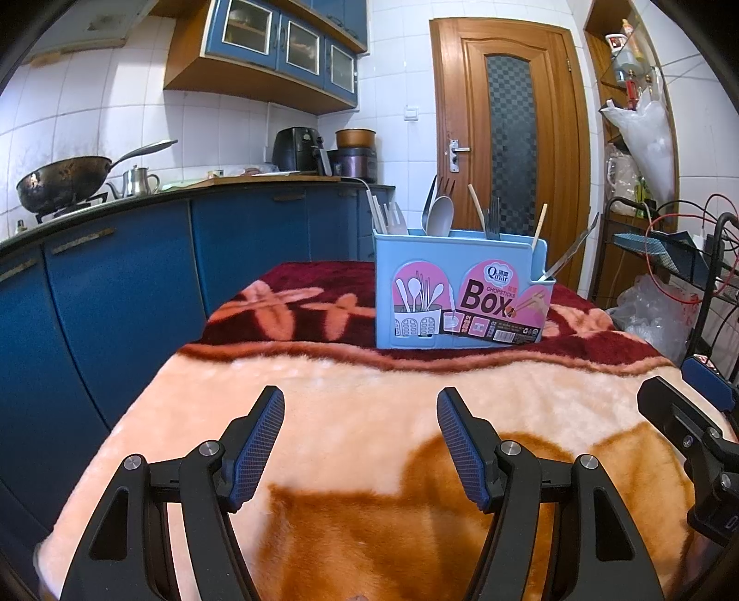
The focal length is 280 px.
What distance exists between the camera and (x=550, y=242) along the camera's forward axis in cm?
123.0

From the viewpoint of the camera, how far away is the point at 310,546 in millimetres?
99

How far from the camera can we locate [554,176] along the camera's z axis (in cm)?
109.1

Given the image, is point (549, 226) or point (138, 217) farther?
point (549, 226)

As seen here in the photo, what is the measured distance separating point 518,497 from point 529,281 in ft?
0.769

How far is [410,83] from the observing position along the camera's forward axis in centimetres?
121.7

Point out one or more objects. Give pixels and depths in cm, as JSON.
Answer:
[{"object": "fleece blanket", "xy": [351, 398], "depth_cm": 19.7}, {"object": "blue utensil box", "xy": [457, 289], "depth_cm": 24.1}]

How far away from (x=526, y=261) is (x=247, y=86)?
1365mm

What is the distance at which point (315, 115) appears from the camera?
1502 mm

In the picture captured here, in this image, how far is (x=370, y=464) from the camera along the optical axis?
14.6cm

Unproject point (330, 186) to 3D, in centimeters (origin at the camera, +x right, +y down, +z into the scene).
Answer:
(-12.9, -51.2, 103.6)

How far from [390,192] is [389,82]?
2.371 feet

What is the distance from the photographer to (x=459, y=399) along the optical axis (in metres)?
0.103

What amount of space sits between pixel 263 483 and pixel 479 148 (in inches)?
60.89

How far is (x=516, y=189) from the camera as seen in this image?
1205 millimetres

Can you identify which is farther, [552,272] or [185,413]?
[552,272]

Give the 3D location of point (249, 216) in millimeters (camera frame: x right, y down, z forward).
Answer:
(-322, -283, 727)

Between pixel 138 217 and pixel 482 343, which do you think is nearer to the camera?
pixel 482 343
